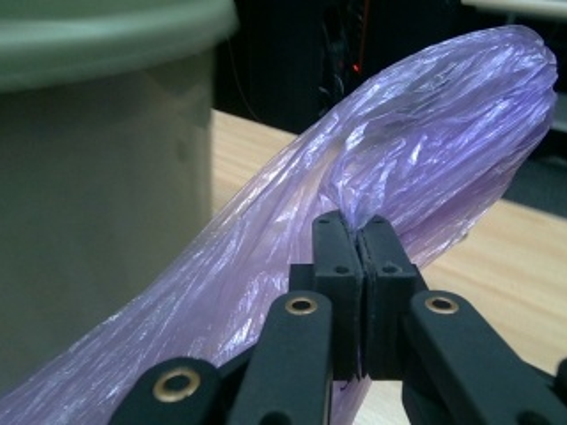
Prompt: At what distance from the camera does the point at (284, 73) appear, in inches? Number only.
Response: 64.1

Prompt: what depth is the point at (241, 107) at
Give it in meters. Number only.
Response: 1.703

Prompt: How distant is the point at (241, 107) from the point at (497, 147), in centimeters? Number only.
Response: 166.7

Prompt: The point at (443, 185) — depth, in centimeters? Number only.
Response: 10.8

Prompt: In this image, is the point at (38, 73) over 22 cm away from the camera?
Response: no

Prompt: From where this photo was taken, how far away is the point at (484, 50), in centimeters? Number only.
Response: 14.3

